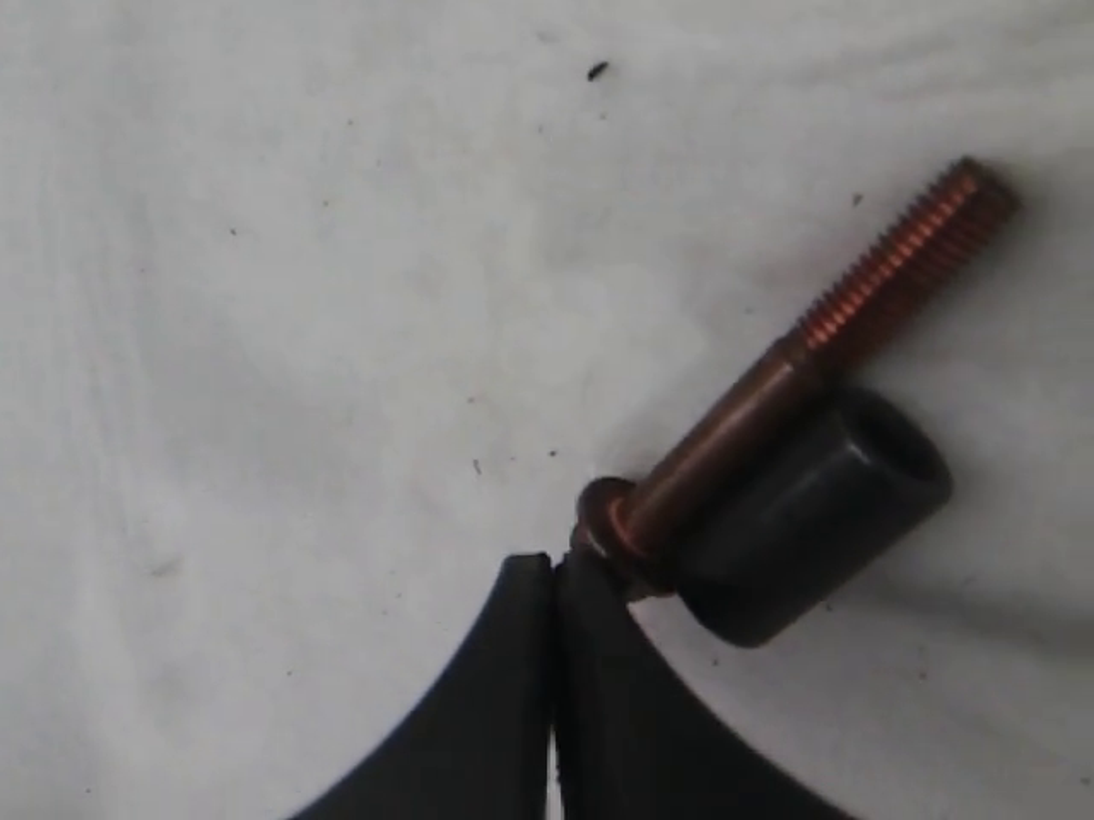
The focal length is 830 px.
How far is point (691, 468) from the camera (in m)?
0.112
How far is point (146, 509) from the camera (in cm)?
19.1
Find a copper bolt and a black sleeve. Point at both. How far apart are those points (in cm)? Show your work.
Copper bolt: pixel (752, 398), depth: about 10.6 cm
Black sleeve: pixel (805, 545), depth: about 10.3 cm
Gap in the image plane: about 1.9 cm
Depth gap = 10.6 - 10.3 = 0.3 cm
Total distance = sqrt(gap in the image plane^2 + depth gap^2) = sqrt(1.9^2 + 0.3^2) = 1.9 cm
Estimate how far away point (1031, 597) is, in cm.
10.3
